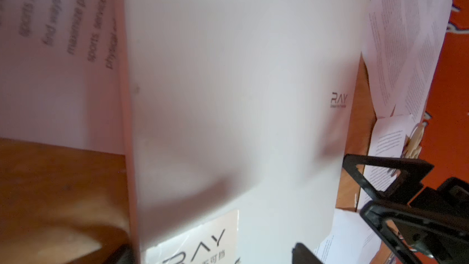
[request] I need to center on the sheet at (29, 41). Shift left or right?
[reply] left
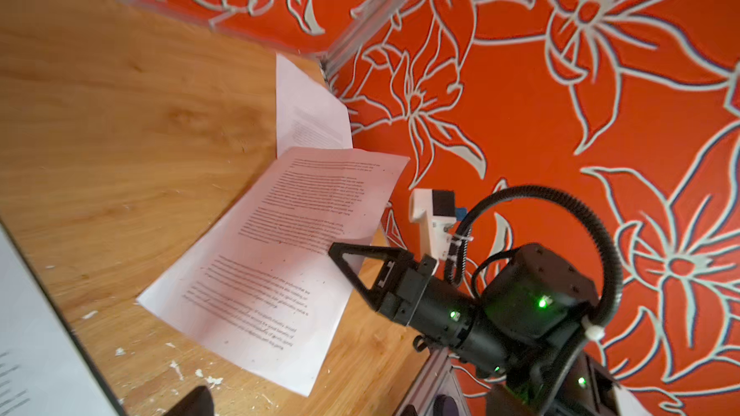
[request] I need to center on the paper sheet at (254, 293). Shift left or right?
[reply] left
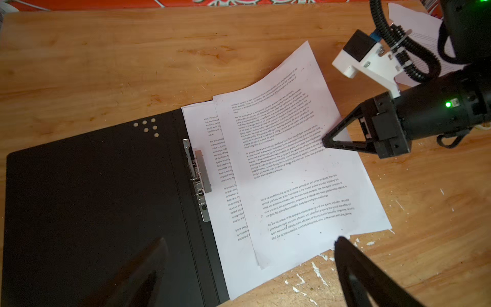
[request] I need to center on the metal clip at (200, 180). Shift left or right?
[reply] left
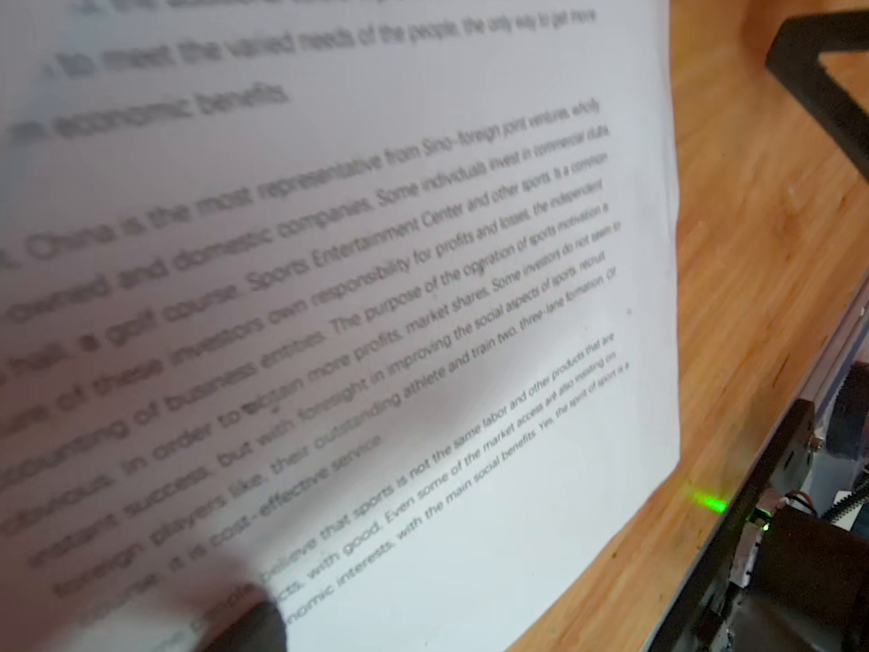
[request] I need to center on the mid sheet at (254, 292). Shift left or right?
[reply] left
